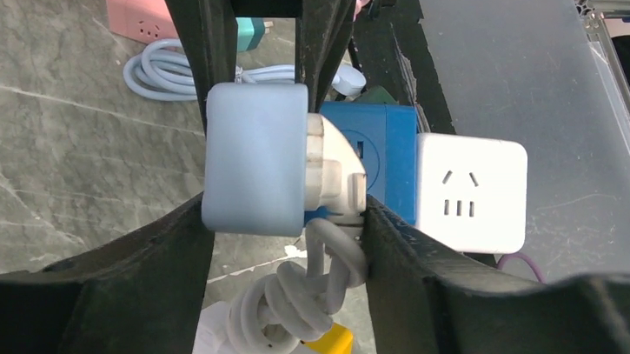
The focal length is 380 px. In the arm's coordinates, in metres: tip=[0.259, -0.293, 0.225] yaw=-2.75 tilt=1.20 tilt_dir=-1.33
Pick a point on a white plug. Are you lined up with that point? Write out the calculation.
White plug: at (471, 169)
Going straight down, the gripper lands at: (287, 200)
Gap right in the picture ~ 0.090 m
Gap up in the picture ~ 0.020 m
Picture right, in the arm's axes = (cos(yaw), sin(yaw)) = (cos(-2.75), sin(-2.75)) = (-0.924, -0.382)
Picture up, in the arm's axes = (-sin(yaw), cos(yaw)) = (0.382, -0.924)
Move = gap right * picture right + gap up * picture up = 0.090 * (-0.924, -0.382) + 0.020 * (0.382, -0.924) = (-0.076, -0.053) m
Target = tip + move = (0.259, -0.293) + (-0.076, -0.053) = (0.183, -0.346) m
Distance to move = sqrt((-0.076)**2 + (-0.053)**2) = 0.093 m
Lined up (within 0.02 m)? 0.093 >= 0.02, so no
